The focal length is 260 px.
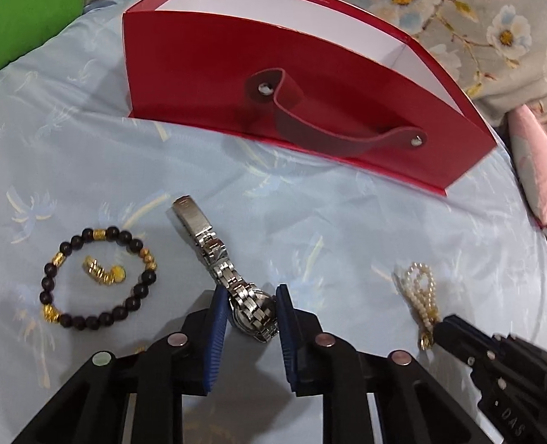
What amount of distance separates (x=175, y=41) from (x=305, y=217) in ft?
0.447

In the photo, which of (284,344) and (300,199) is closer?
(284,344)

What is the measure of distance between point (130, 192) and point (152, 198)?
15mm

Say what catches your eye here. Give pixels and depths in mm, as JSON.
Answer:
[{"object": "pale blue bedsheet", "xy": [44, 143], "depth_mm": 130}, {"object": "steel watch", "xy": [251, 309], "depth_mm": 118}]

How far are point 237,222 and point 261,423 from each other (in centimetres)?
11.3

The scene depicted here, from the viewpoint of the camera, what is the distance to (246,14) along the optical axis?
269 millimetres

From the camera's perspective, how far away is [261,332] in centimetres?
11.5

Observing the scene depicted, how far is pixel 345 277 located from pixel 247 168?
0.093 metres

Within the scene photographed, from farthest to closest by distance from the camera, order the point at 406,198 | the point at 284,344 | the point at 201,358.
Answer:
the point at 406,198 → the point at 284,344 → the point at 201,358

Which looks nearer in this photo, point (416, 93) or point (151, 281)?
point (151, 281)

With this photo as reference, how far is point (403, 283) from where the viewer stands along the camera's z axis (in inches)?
6.47

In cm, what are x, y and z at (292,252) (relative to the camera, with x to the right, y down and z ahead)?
(1.1, 1.8, 14.9)

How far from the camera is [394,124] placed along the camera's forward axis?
0.553 feet

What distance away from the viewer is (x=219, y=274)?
12.6 cm

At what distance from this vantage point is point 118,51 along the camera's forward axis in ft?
0.663

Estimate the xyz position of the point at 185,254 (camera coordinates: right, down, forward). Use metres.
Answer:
(-0.047, 0.017, 0.130)

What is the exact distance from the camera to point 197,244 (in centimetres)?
13.2

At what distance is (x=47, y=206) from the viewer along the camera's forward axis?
0.371ft
